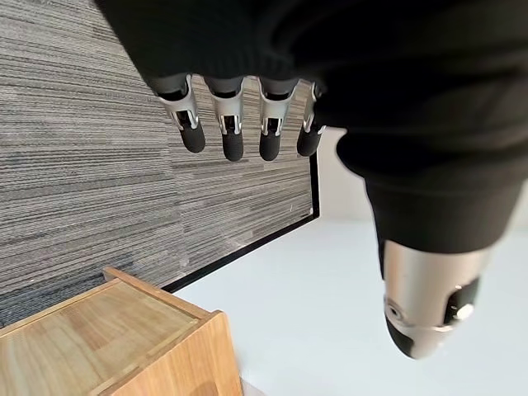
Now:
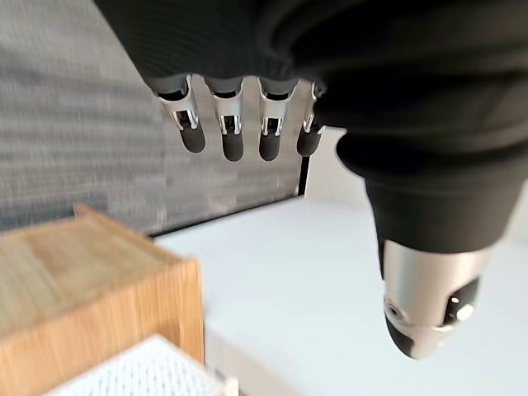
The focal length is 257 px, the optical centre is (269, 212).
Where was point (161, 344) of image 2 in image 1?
out of view
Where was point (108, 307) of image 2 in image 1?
[147, 379]
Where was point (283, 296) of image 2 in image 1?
[314, 334]
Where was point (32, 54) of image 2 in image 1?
[52, 140]
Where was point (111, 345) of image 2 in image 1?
out of view
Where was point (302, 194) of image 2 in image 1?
[317, 216]
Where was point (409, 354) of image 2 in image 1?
on the gripper
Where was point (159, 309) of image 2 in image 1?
[194, 371]
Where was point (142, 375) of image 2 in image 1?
out of view
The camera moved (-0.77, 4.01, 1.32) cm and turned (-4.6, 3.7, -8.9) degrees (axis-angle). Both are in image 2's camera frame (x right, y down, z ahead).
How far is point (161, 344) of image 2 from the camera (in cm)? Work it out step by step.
Same point in image 1: out of view, so can't triangulate
Depth ~ 36.0 cm
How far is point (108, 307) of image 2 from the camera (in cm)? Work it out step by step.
Same point in image 1: (147, 379)
Lens distortion: small
Corrected for the turn = (147, 379) rotated by (4.6, -3.7, 8.9) degrees = (109, 335)
Disparity in y = 335 - 307 = 28 px
Pixels from centre = 335 - 212 = 123 px
Depth = (focal length * move down - pixels from centre * move ahead) / disparity = (257 * 4.01 - 123 * 1.32) / 28 = (1030.57 - 162.36) / 28 = 868.21 / 28 = 31.0 cm
